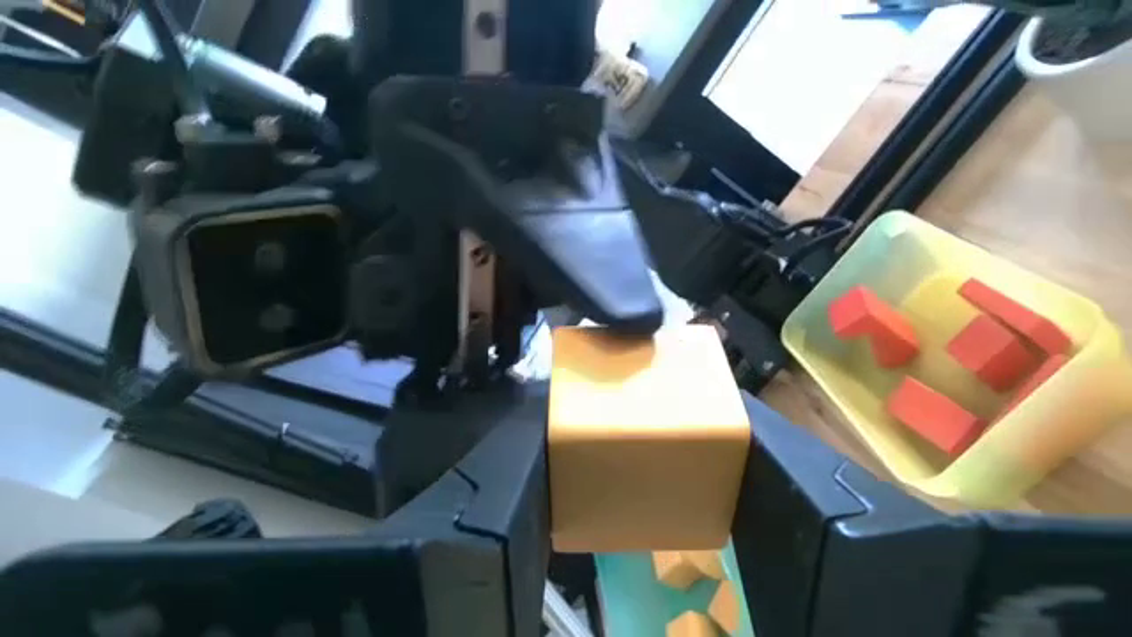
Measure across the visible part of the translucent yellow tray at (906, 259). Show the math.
Physical size: about 19.0 cm
Edges: (863, 235), (1058, 463)
Apparent size = sqrt((1058 - 863)^2 + (463 - 235)^2) = 300 px
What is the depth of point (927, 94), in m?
0.518
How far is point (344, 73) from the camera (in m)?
0.149
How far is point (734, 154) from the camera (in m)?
0.860
